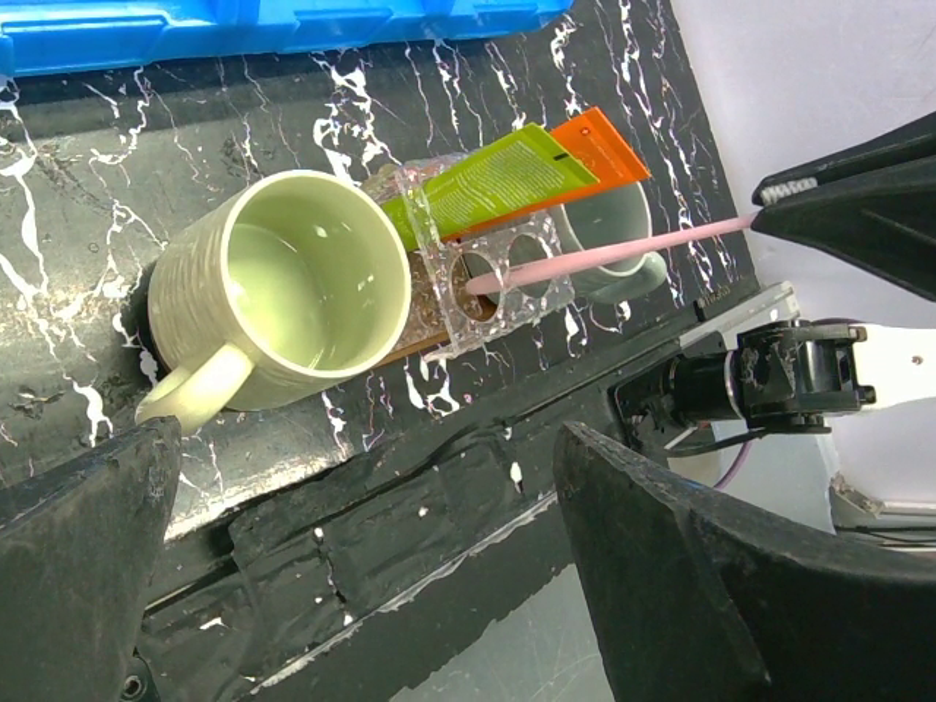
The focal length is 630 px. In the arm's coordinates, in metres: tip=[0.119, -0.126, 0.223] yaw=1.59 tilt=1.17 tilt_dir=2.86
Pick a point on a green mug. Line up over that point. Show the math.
Green mug: at (280, 284)
Where the gripper would land: (132, 460)
Gap right in the picture ≈ 0.060 m
Gap up in the picture ≈ 0.094 m
Picture right, in the arm's axes = (cos(yaw), sin(yaw)) = (cos(1.59), sin(1.59)) = (-0.019, 1.000)
Picture up, in the arm's axes = (-sin(yaw), cos(yaw)) = (-1.000, -0.019)
Move = gap right × picture right + gap up × picture up = 0.060 × (-0.019, 1.000) + 0.094 × (-1.000, -0.019) = (-0.095, 0.058) m
New position = tip + move = (0.119, -0.126) + (-0.095, 0.058) = (0.024, -0.068) m
Length of the move = √((-0.095)² + 0.058²) = 0.111 m
Lined up already (within 0.02 m)? 0.111 ≥ 0.02, so no
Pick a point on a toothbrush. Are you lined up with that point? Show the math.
Toothbrush: at (556, 266)
Where the gripper would land: (132, 460)
Gap right in the picture ≈ 0.169 m
Gap up in the picture ≈ 0.098 m
Picture right, in the arm's axes = (cos(yaw), sin(yaw)) = (cos(1.59), sin(1.59)) = (-0.019, 1.000)
Picture up, in the arm's axes = (-sin(yaw), cos(yaw)) = (-1.000, -0.019)
Move = gap right × picture right + gap up × picture up = 0.169 × (-0.019, 1.000) + 0.098 × (-1.000, -0.019) = (-0.101, 0.167) m
New position = tip + move = (0.119, -0.126) + (-0.101, 0.167) = (0.018, 0.041) m
Length of the move = √((-0.101)² + 0.167²) = 0.195 m
Lined up (within 0.02 m)? 0.195 ≥ 0.02, so no
